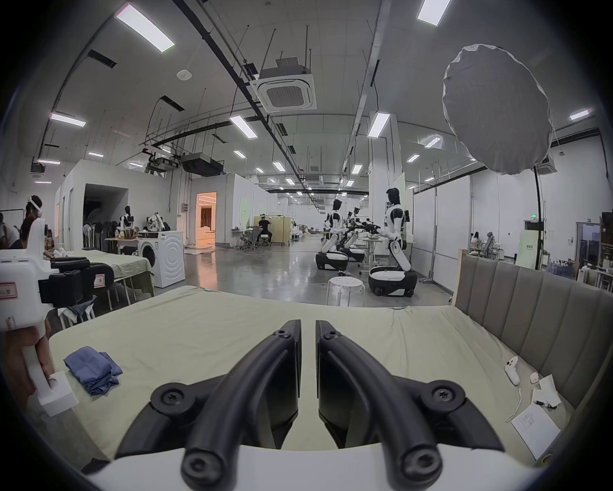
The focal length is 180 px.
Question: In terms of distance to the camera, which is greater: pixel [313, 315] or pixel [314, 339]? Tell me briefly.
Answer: Looks like pixel [313, 315].

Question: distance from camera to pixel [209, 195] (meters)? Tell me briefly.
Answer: Roughly 7.39 metres from the viewpoint.

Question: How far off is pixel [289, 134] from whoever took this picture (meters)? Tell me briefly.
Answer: About 7.21 metres from the camera.

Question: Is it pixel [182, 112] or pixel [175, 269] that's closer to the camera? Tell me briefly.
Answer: Pixel [175, 269], I think.

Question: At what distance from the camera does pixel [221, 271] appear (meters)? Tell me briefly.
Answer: 3.80 metres.

